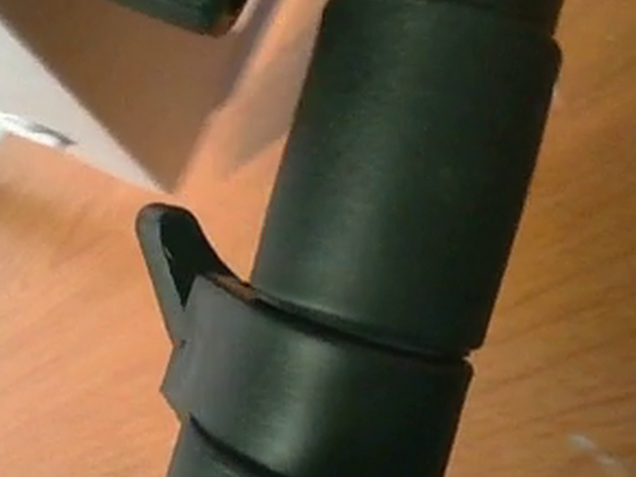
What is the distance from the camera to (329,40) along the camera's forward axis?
6.7cm

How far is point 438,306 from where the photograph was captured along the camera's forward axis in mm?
67

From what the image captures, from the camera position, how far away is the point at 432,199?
0.065 m

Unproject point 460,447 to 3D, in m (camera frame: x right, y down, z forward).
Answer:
(0.026, 0.038, 0.158)

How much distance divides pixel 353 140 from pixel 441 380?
2.0cm

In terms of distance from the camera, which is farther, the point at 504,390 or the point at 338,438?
the point at 504,390

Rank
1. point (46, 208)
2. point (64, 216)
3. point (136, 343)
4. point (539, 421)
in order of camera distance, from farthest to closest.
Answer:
point (46, 208)
point (64, 216)
point (136, 343)
point (539, 421)

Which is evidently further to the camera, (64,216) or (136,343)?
(64,216)

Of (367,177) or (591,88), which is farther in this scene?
(591,88)

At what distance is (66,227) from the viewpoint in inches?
16.88

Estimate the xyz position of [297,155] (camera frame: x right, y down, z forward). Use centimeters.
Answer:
(-0.2, -0.7, 6.9)

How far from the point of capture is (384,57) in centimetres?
6.4

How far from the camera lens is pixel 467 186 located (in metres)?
0.066

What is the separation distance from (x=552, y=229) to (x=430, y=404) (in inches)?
3.86

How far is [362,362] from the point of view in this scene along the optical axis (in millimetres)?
65

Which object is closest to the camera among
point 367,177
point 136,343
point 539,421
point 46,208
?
point 367,177

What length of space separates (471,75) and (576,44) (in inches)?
4.59

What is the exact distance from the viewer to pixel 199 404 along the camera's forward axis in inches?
2.80

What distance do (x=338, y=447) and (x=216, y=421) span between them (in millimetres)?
10

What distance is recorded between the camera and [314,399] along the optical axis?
2.59 inches

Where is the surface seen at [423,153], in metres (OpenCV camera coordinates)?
(0.008, -0.006, 0.065)
